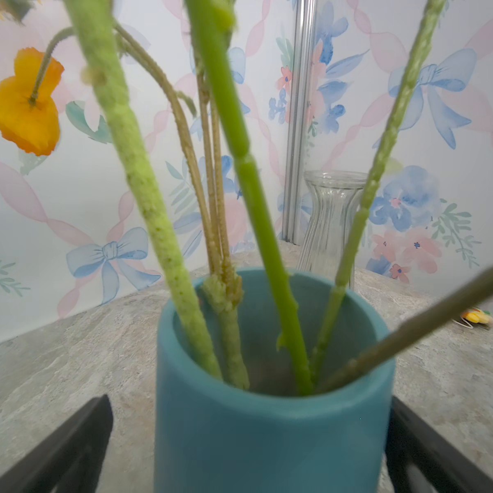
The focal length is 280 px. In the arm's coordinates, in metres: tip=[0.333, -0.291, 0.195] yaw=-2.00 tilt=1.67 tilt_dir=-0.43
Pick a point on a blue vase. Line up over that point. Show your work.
Blue vase: pixel (261, 440)
Spot straight below the gripper: (240, 412)
Gap right in the image ~ 0.005 m
Gap up in the image ~ -0.027 m
Image right, in the arm's axes = (cos(yaw), sin(yaw)) = (cos(-2.00), sin(-2.00)) = (-0.416, -0.909)
Image up, in the arm's axes = (-sin(yaw), cos(yaw)) = (0.909, -0.416)
Move = gap right * image right + gap up * image up = 0.005 * (-0.416, -0.909) + (-0.027) * (0.909, -0.416) = (-0.027, 0.007) m
Goal = tip + move = (0.333, -0.291) + (-0.027, 0.007) = (0.306, -0.284) m
Distance to move = sqrt((-0.027)**2 + 0.007**2) = 0.028 m
Lined up already (within 0.02 m)? 0.028 >= 0.02, so no
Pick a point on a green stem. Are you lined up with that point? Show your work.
Green stem: pixel (349, 252)
Spot straight below the gripper: (240, 412)
Gap right in the image ~ 0.041 m
Gap up in the image ~ 0.024 m
Image right, in the arm's axes = (cos(yaw), sin(yaw)) = (cos(-2.00), sin(-2.00)) = (-0.416, -0.909)
Image up, in the arm's axes = (-sin(yaw), cos(yaw)) = (0.909, -0.416)
Move = gap right * image right + gap up * image up = 0.041 * (-0.416, -0.909) + 0.024 * (0.909, -0.416) = (0.005, -0.047) m
Goal = tip + move = (0.333, -0.291) + (0.005, -0.047) = (0.338, -0.338) m
Distance to move = sqrt(0.005**2 + (-0.047)**2) = 0.047 m
Lined up (within 0.02 m)? 0.047 >= 0.02, so no
